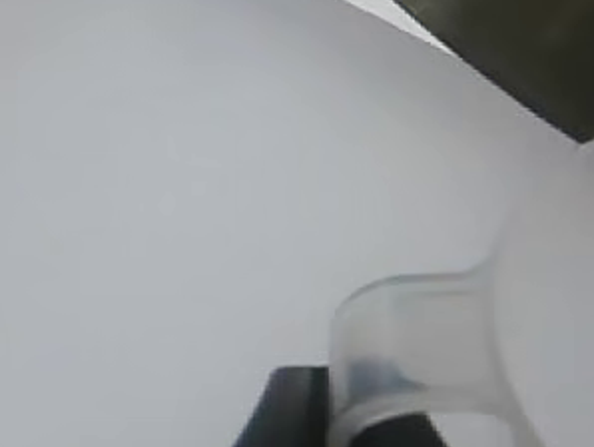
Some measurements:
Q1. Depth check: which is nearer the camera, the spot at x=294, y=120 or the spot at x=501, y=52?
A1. The spot at x=501, y=52 sits closer.

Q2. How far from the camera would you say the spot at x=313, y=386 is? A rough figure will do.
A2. I'd say 113 millimeters.

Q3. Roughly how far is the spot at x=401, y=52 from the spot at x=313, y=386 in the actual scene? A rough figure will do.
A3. Somewhere around 499 millimeters.

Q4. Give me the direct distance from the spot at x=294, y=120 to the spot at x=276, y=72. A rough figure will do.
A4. 40 millimeters

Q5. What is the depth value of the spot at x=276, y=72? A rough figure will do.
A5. It's roughly 644 millimeters from the lens.

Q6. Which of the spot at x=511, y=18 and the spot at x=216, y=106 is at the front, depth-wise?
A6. Going with the spot at x=511, y=18.

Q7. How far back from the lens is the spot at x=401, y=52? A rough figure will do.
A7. About 594 millimeters from the camera.

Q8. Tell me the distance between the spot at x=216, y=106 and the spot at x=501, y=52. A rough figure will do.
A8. ~445 millimeters

